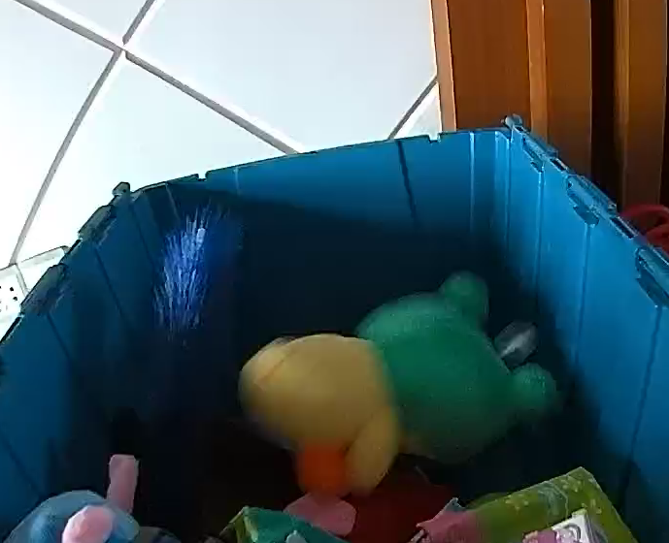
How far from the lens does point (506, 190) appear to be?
1.785 feet

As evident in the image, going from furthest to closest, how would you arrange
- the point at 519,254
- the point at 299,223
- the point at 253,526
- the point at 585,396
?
the point at 299,223, the point at 519,254, the point at 585,396, the point at 253,526

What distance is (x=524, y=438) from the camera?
0.427m

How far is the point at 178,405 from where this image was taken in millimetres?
357

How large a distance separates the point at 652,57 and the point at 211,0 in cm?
64.6

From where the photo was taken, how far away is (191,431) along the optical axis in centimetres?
35.7

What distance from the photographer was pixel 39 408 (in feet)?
1.118

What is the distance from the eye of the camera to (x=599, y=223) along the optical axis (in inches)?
13.39

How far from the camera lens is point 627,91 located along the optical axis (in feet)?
2.610

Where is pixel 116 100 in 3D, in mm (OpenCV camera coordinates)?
(-318, -252, 800)

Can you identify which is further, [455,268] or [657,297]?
[455,268]

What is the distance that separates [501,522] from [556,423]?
0.612ft

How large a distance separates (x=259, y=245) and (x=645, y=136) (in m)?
0.629

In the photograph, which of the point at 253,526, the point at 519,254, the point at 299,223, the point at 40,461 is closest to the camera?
the point at 253,526

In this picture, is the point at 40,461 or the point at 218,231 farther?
the point at 218,231

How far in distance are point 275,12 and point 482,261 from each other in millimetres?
475

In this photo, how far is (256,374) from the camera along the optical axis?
38.0 centimetres

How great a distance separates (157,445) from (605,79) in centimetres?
80.7

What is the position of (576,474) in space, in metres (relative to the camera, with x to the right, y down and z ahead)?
(0.127, 0.106, 0.283)

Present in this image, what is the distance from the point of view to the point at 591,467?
0.358m

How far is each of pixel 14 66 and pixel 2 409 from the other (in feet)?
2.090

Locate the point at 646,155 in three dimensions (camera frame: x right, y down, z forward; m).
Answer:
(0.488, -0.202, 0.855)

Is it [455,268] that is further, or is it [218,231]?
[455,268]
